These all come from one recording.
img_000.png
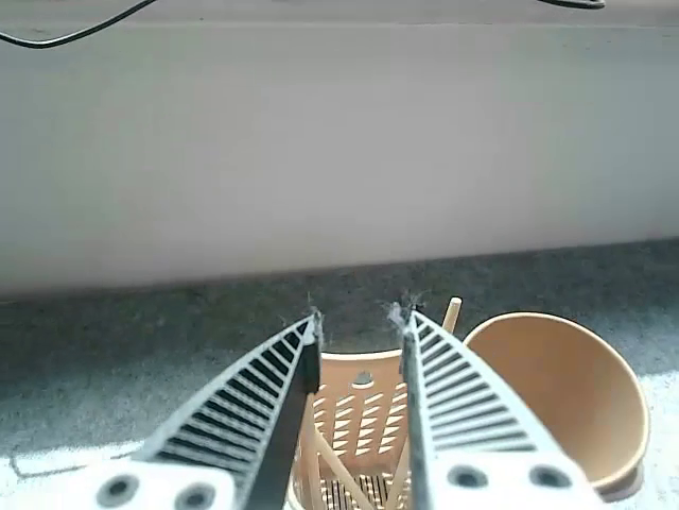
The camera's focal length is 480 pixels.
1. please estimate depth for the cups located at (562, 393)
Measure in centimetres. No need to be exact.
It's about 23 cm away.
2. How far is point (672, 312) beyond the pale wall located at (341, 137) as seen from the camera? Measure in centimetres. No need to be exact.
Close to 10 cm.
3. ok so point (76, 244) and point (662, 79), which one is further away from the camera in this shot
Farther: point (76, 244)
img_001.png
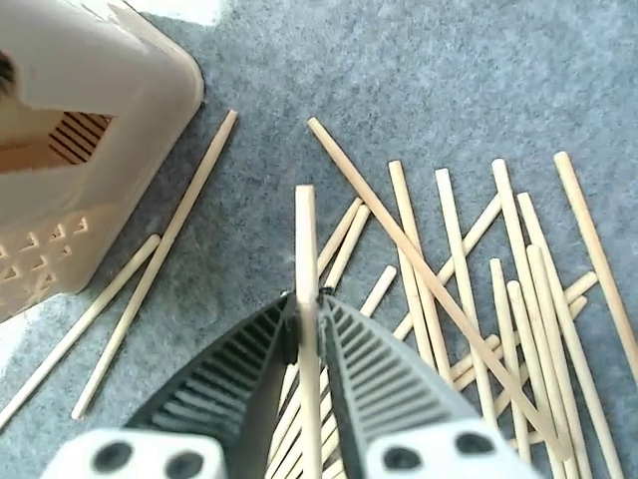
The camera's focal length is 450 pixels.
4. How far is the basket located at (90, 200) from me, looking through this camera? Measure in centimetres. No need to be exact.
19 cm, roughly.
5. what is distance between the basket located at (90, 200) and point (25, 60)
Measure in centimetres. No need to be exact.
Around 9 cm.
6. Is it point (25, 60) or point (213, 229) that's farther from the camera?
That's point (213, 229).
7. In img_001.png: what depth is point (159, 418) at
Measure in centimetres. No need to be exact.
It's about 8 cm away.
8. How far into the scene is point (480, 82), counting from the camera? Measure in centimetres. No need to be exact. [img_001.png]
Looks like 19 cm.
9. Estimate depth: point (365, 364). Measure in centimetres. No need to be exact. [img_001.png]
It's about 10 cm away.
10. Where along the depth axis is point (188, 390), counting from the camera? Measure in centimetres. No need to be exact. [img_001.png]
The camera is 9 cm from point (188, 390).
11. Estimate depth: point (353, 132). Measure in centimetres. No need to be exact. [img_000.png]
It's about 35 cm away.
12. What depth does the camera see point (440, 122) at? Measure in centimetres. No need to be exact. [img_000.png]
35 cm, roughly.
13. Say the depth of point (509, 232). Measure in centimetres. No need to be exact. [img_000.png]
Roughly 47 cm from the viewpoint.
